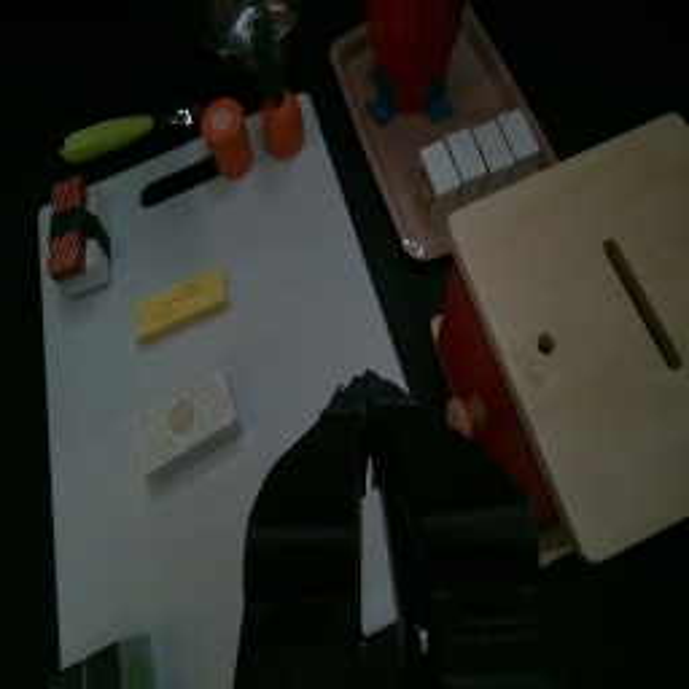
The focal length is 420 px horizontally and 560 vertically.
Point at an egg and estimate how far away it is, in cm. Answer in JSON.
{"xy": [184, 305], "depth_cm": 33.5}
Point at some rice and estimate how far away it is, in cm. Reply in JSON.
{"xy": [192, 423], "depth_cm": 29.2}
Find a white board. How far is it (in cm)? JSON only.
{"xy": [205, 539], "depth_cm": 28.7}
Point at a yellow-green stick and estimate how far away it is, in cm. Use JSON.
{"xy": [111, 138], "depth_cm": 39.6}
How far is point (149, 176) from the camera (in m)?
0.40
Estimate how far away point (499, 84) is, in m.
0.39
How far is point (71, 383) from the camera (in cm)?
33.4
